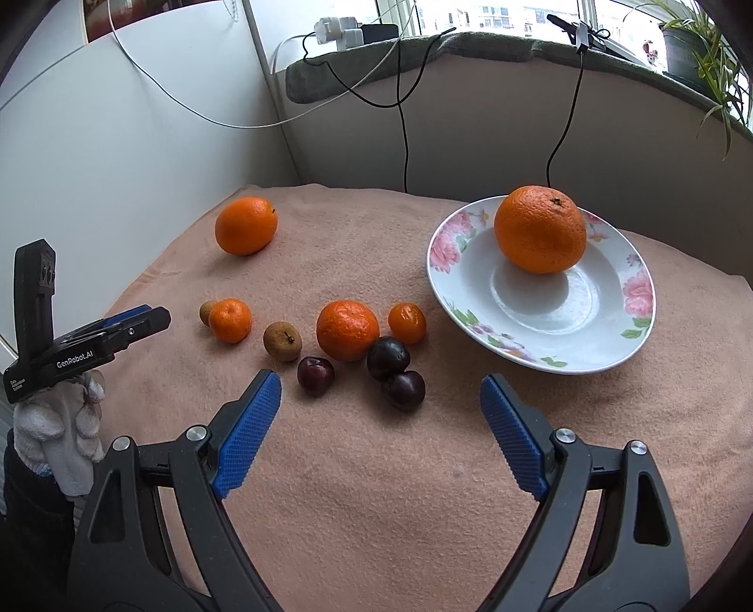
3 inches wide hole, the small orange @ (346, 324) pass or not
A: No
B: Yes
B: Yes
What distance is the small orange @ (346, 324) from the camera at?
A: 3.9 inches
B: 6.8 inches
C: 2.2 inches
D: 1.3 inches
B: 6.8 inches
